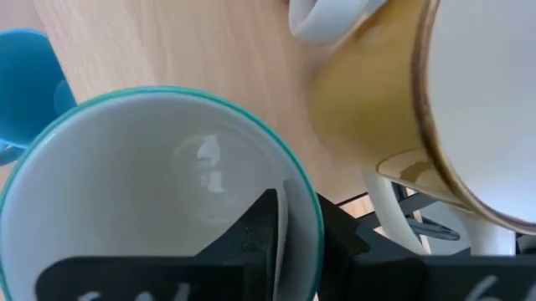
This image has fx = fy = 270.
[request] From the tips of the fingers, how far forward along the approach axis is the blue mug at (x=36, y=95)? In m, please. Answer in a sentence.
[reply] Along the gripper's pointing direction, the blue mug at (x=36, y=95) lies ahead of the fingertips by 0.162 metres.
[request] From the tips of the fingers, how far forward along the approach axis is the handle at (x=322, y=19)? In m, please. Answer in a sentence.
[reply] Along the gripper's pointing direction, the handle at (x=322, y=19) lies ahead of the fingertips by 0.018 metres.
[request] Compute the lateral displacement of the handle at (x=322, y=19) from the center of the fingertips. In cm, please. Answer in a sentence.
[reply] In the left-right direction, the handle at (x=322, y=19) is displaced from the claw by 1.1 centimetres right.
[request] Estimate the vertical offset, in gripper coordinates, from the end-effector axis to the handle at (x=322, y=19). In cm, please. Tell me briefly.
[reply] Go 6.7 centimetres up.
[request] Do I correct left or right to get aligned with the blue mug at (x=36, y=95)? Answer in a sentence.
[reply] Relative to the end effector, the blue mug at (x=36, y=95) falls on the left.
